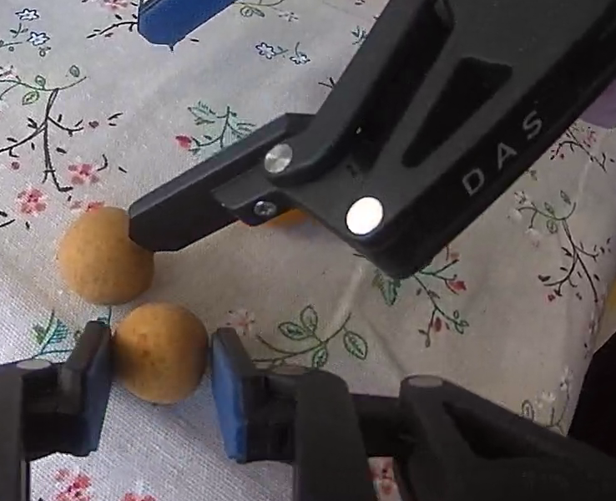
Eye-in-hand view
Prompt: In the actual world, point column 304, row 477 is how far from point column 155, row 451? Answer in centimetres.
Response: Around 9.0cm

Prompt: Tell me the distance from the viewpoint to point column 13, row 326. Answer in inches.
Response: Around 6.2in

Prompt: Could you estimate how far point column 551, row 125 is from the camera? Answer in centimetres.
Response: Around 11.1cm

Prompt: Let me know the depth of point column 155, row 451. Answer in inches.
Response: Around 6.0in

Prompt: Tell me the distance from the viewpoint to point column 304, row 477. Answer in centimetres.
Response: Around 7.6cm

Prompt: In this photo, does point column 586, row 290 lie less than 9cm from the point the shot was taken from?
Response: No

